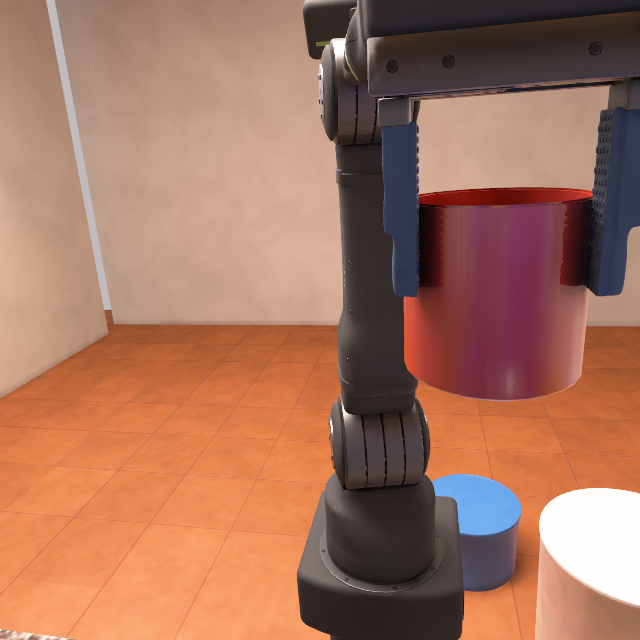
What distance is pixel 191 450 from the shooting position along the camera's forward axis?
2682 mm

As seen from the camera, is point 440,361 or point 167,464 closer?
point 440,361

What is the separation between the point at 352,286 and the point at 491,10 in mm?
421

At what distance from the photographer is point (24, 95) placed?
11.905 feet

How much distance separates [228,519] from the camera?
215.9 cm

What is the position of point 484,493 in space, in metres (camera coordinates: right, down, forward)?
(0.564, 0.595, 1.854)

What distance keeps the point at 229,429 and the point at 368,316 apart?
2389 mm

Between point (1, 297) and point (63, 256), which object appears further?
point (63, 256)

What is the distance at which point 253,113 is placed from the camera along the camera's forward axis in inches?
159.18

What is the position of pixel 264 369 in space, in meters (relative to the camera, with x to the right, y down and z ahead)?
(-0.372, 0.332, 3.625)

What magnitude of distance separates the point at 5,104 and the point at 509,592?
386.7cm

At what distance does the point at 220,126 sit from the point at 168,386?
2022 millimetres

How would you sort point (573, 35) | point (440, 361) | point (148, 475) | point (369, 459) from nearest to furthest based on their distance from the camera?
point (573, 35)
point (440, 361)
point (369, 459)
point (148, 475)

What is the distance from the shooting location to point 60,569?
76.68 inches

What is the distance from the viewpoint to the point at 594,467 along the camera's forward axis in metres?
2.346

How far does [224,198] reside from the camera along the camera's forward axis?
4.287m

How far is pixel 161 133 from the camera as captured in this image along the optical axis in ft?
13.854

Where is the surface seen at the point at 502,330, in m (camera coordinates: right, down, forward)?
(0.081, 0.005, 0.239)

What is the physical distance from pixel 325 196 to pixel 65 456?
8.305 feet

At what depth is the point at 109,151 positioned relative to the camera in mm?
4349

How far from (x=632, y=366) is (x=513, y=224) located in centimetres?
361.6

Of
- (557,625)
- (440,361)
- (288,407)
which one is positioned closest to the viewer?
(440,361)
